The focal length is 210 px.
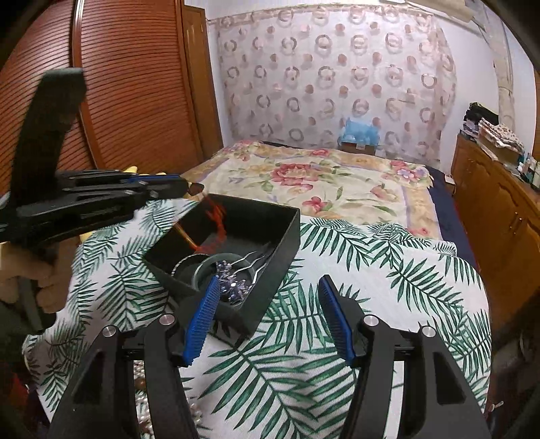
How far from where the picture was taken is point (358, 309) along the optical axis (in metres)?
0.08

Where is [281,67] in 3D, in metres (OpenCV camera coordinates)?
(0.119, -1.513, 1.528)

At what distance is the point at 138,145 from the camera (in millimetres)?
872

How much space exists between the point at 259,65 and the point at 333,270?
2135 mm

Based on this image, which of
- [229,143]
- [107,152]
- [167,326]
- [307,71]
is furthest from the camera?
[229,143]

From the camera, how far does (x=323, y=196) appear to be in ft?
2.86

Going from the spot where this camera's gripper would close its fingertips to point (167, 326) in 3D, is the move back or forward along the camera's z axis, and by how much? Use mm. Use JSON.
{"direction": "back", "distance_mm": 60}

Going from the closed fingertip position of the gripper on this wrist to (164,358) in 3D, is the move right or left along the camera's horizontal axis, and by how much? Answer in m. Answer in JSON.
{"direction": "left", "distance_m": 0.036}

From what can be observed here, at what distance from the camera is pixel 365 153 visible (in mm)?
1510

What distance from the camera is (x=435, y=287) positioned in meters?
0.18

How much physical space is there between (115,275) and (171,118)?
1113 mm

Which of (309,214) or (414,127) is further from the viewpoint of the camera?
(414,127)

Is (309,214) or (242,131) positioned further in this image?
(242,131)

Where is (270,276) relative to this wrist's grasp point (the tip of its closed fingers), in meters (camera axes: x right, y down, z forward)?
(0.000, 0.006, 0.051)

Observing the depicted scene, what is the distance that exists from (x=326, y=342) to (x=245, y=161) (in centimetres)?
120.9

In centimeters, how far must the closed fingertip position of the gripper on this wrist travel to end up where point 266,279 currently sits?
4.3

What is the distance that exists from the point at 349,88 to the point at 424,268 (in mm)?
1872

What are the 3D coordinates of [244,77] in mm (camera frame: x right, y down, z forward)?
(-251, -1538, 1715)

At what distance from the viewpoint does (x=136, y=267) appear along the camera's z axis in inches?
10.05

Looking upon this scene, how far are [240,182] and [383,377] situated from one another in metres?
1.05

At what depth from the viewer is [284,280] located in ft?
0.73

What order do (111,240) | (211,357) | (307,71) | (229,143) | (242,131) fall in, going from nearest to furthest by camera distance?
(211,357)
(111,240)
(307,71)
(242,131)
(229,143)

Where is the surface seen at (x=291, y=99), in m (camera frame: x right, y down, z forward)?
(0.211, -1.231, 1.717)

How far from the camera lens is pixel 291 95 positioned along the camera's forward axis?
168.6 cm

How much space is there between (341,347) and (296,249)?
0.577 ft

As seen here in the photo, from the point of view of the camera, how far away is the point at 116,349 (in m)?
0.05

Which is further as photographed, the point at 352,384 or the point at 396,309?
the point at 396,309
